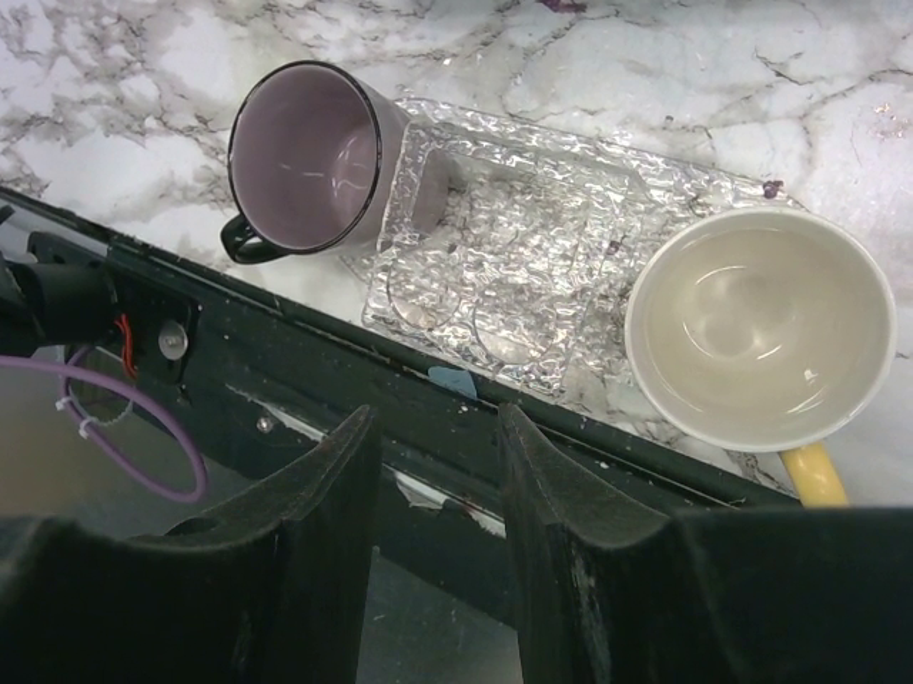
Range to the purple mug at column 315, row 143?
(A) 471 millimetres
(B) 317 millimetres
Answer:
B
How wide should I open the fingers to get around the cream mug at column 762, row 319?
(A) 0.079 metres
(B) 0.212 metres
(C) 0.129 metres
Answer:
A
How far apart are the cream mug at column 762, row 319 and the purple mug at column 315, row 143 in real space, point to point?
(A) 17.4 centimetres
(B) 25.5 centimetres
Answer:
B
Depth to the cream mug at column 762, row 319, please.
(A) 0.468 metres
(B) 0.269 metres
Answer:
B
